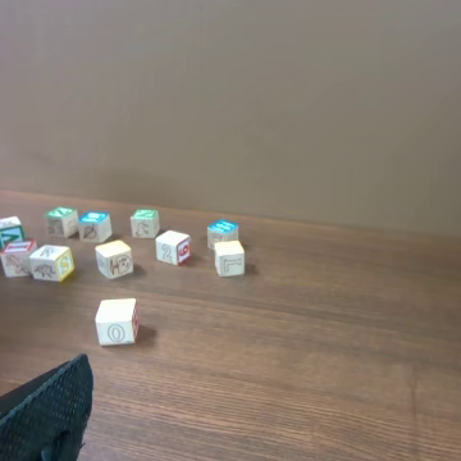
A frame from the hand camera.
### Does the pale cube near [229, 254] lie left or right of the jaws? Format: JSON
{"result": "left"}

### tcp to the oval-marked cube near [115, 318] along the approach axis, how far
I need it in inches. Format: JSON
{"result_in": 8.7}

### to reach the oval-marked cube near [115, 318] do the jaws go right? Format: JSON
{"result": false}

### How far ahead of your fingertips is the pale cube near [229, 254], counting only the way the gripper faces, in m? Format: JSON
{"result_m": 0.352}

